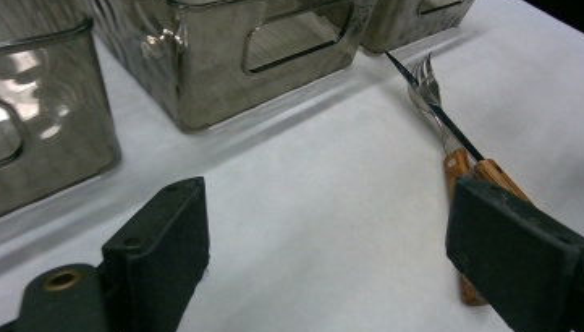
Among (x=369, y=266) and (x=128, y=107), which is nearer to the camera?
(x=369, y=266)

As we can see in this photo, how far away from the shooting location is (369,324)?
0.153 metres

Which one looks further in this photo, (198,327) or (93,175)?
(93,175)

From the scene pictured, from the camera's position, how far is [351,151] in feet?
0.719

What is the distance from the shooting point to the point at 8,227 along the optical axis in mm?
149

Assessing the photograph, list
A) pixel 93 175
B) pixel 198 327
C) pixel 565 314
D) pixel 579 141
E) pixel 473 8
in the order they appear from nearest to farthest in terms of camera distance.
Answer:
pixel 565 314 < pixel 198 327 < pixel 93 175 < pixel 579 141 < pixel 473 8

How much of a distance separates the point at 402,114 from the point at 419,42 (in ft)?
0.363

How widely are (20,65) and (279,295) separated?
127mm

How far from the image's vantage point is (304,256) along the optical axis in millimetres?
168

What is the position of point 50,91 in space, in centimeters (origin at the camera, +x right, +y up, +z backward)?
(-8.6, 2.6, -12.7)

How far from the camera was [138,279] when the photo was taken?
63 mm

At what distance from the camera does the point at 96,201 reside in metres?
0.165

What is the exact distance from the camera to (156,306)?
0.066 m

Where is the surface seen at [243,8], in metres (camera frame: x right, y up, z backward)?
(-0.021, 0.070, -0.158)

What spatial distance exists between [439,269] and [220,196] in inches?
4.66

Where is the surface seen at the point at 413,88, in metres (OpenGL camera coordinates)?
(0.089, 0.057, -0.255)

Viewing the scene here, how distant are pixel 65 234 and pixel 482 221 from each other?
16.0 centimetres

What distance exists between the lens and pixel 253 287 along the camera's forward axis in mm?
154

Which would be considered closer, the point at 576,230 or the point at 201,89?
the point at 201,89

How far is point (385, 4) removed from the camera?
25.8 centimetres

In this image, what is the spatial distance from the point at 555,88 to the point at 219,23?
13.00 inches

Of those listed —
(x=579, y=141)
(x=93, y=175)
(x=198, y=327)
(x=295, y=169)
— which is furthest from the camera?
(x=579, y=141)

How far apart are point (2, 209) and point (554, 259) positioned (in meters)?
0.188
